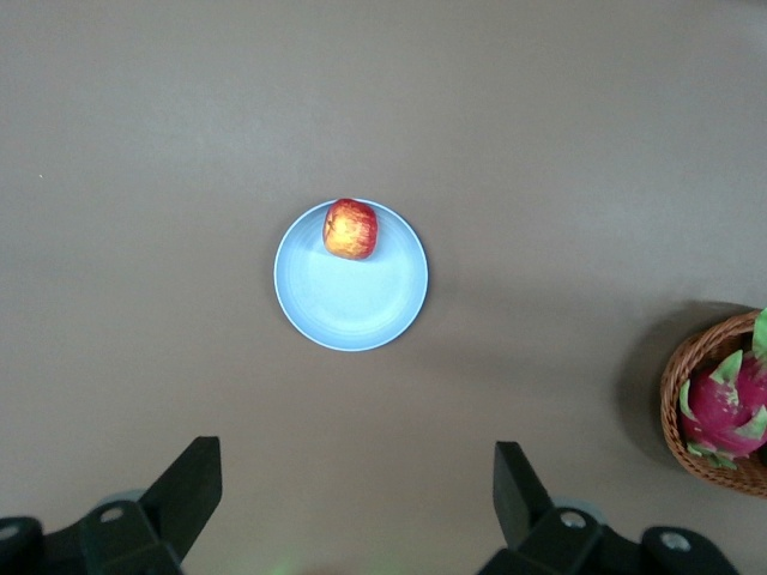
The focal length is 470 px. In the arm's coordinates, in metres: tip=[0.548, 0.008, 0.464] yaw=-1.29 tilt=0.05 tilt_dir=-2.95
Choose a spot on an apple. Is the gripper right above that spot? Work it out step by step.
Apple: at (350, 230)
Going straight down, the gripper lands at: (381, 292)
Offset right in the picture ≈ -0.034 m
Offset up in the picture ≈ 0.084 m
Picture right, in the arm's axes = (cos(yaw), sin(yaw)) = (cos(-1.29), sin(-1.29)) = (0.277, -0.961)
Picture up, in the arm's axes = (-sin(yaw), cos(yaw)) = (0.961, 0.277)
Move = offset right × picture right + offset up × picture up = -0.034 × (0.277, -0.961) + 0.084 × (0.961, 0.277) = (0.071, 0.056) m
New position = tip + move = (0.548, 0.008) + (0.071, 0.056) = (0.619, 0.064) m
Distance to move = √(0.071² + 0.056²) = 0.090 m
Lined up (within 0.02 m)? 0.090 ≥ 0.02, so no
